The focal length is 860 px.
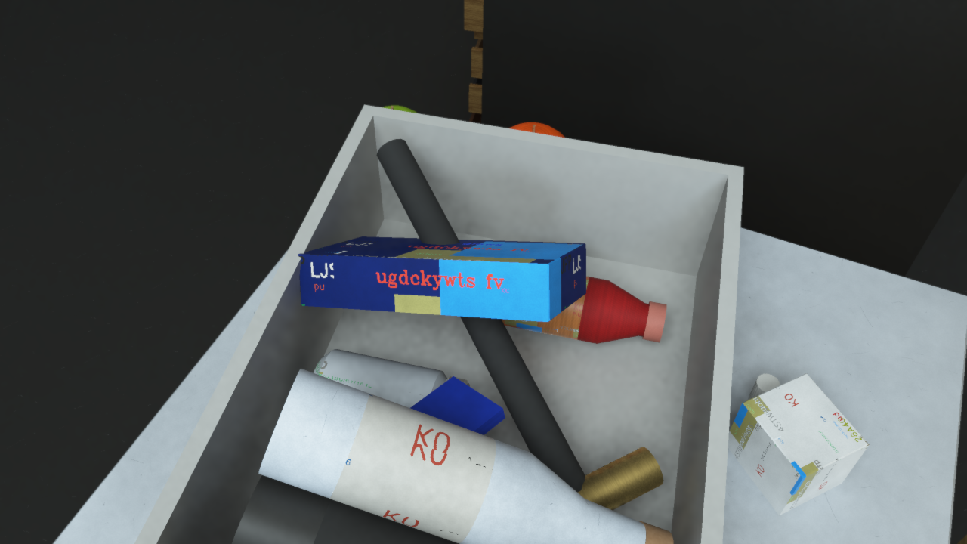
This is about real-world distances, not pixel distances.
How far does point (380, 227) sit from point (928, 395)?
0.465m

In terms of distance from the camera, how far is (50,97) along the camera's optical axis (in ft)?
7.706

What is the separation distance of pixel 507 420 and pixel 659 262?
0.654ft

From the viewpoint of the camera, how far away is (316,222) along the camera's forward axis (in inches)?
23.72

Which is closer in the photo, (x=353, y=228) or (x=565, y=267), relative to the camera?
(x=565, y=267)

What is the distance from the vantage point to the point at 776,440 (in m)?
0.567

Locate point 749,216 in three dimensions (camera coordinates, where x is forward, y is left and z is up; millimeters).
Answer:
(1094, -339, 71)

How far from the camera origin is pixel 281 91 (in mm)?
2381

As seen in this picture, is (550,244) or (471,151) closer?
(550,244)

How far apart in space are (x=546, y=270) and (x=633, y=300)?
16.2cm

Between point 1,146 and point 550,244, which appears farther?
point 1,146

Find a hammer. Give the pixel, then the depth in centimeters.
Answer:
[510,364], 57.1 centimeters

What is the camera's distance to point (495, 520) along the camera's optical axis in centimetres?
45.4

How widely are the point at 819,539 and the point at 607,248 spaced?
0.278 meters

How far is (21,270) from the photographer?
194.4 centimetres

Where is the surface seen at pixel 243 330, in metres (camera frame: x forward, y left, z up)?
(0.689, 0.193, -0.047)

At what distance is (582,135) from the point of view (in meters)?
1.113

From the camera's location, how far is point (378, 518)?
18.67 inches
